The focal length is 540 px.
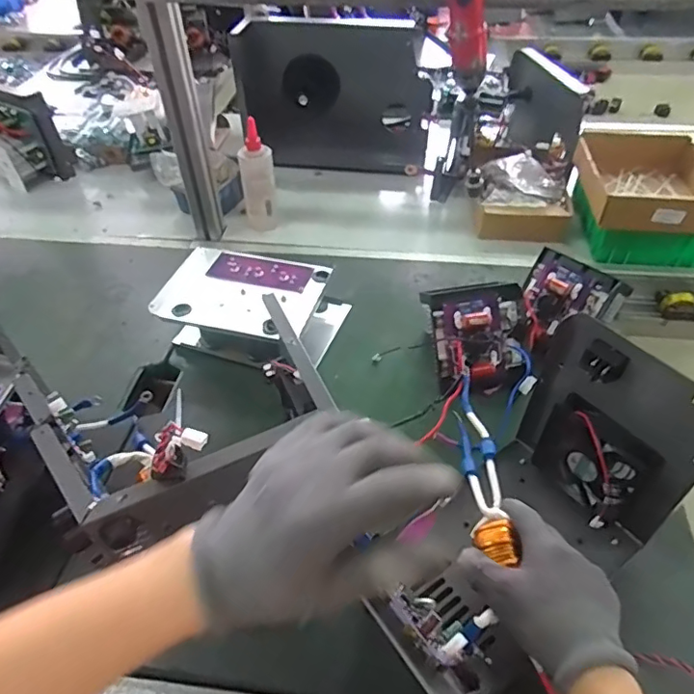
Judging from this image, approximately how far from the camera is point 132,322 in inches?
29.76

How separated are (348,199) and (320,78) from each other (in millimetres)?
233

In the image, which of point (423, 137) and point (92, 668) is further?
point (423, 137)

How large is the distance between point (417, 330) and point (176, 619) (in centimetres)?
48.8

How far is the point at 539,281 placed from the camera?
0.681 meters

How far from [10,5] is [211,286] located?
1.929 meters

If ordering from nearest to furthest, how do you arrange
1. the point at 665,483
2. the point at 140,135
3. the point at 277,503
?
the point at 277,503 < the point at 665,483 < the point at 140,135

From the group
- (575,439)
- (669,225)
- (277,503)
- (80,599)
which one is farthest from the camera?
(669,225)

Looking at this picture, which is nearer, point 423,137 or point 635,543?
point 635,543

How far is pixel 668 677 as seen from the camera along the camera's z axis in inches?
16.39

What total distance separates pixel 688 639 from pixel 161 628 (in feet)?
1.370

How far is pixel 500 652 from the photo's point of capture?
43.2 centimetres

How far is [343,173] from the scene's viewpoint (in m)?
1.071

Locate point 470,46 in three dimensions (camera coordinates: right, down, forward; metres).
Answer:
(0.139, -0.336, 0.602)

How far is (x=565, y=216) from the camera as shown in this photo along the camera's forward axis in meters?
0.828

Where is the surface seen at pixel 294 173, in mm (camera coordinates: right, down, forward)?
(-103, -338, 1050)

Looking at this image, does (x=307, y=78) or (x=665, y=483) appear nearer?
(x=665, y=483)

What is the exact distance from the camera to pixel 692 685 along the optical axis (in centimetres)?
41.0

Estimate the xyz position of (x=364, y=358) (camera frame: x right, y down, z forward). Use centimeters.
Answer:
(2.3, 1.4, 69.5)

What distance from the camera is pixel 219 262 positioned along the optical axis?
731 millimetres

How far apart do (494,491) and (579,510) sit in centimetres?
10.5

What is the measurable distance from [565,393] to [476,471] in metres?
0.109

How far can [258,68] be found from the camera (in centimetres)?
98.2
